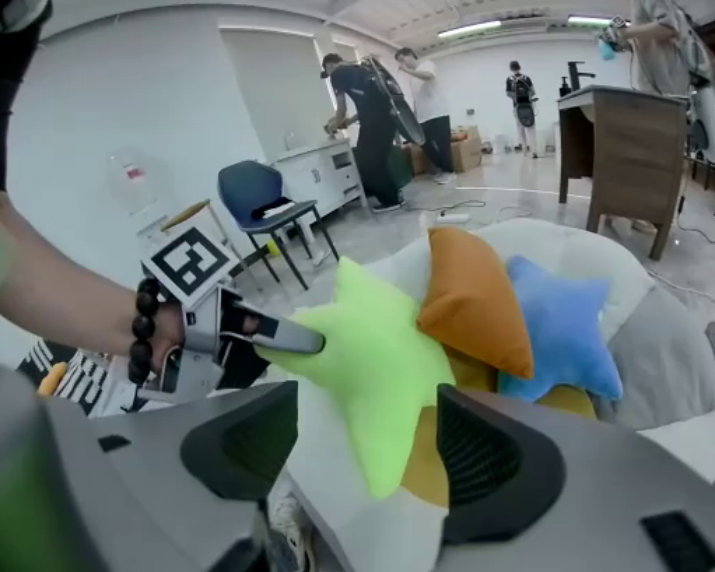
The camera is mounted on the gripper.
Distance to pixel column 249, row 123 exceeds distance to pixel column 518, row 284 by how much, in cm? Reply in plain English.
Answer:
Around 122.1 centimetres deeper.
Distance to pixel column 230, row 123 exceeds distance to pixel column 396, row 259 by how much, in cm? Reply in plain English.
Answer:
Around 86.2 centimetres deeper.
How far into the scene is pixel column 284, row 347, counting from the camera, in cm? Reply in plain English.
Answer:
19.2 centimetres or so.
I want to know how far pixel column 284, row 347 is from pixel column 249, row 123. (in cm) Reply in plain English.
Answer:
Straight line: 231.8 centimetres.
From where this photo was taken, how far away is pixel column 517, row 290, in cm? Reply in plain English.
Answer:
Looks like 36.4 centimetres.
